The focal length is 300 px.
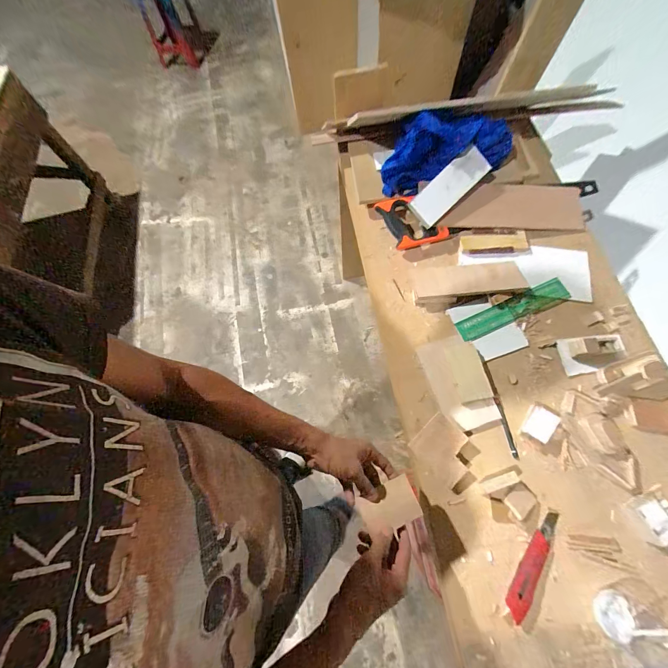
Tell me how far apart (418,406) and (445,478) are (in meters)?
0.134

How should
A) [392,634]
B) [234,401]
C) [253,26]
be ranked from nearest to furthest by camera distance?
1. [234,401]
2. [392,634]
3. [253,26]

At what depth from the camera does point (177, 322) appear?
1.613 m

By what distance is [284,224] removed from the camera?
5.331ft

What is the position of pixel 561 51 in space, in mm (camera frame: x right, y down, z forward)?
(633, -787, 837)

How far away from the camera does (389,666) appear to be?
105.4 cm

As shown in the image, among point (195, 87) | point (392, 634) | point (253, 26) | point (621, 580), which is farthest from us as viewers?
point (195, 87)

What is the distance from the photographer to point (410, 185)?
658 mm

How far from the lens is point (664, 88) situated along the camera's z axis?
29.83 inches

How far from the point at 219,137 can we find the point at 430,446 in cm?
220.3

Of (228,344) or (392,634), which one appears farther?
(228,344)

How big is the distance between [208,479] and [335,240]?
158.9 cm

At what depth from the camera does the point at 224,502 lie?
29.3 cm

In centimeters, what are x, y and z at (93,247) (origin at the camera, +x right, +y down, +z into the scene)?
(-143.9, -51.8, 180.1)

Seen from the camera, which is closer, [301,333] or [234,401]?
[234,401]

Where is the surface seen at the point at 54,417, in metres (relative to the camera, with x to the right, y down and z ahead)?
(-0.169, 0.051, 0.182)

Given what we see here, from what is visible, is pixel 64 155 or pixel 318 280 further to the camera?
pixel 64 155

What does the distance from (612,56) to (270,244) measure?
4.566 feet

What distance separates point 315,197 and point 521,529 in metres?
1.677

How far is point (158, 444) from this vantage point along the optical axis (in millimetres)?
235

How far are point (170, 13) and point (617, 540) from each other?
2794 millimetres

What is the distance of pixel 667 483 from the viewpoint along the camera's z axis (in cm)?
51.7

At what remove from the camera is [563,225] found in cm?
67.2
